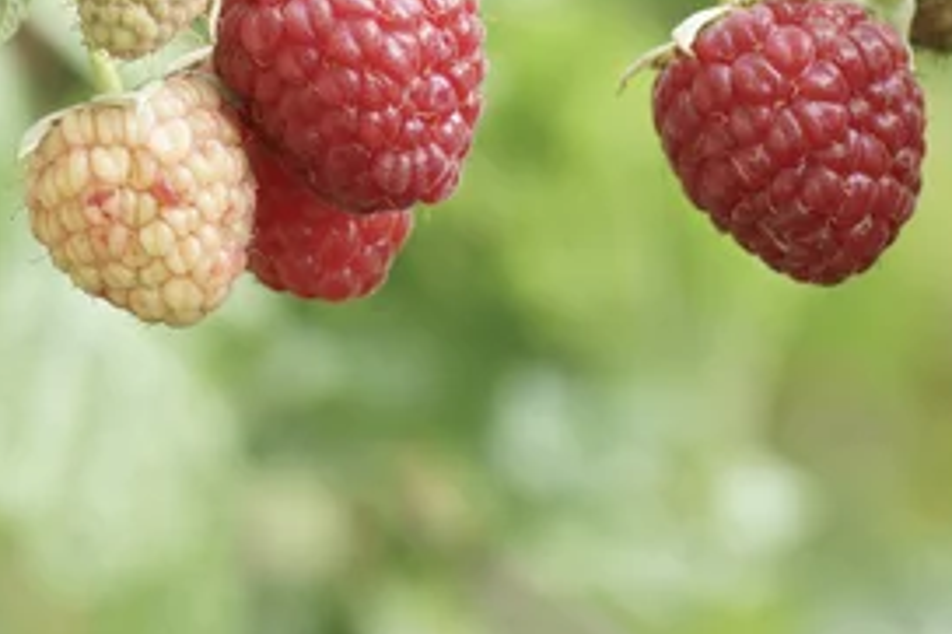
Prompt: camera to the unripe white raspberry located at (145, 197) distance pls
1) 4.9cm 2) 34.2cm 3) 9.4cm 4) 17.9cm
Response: 2) 34.2cm

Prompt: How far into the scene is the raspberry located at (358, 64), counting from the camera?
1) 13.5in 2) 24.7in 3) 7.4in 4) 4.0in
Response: 1) 13.5in

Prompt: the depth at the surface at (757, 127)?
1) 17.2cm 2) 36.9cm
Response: 2) 36.9cm

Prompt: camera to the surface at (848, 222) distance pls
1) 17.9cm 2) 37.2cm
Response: 2) 37.2cm

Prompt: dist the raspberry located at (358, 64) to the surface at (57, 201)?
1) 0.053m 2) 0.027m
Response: 2) 0.027m

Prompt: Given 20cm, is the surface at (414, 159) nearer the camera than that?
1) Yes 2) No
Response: 2) No

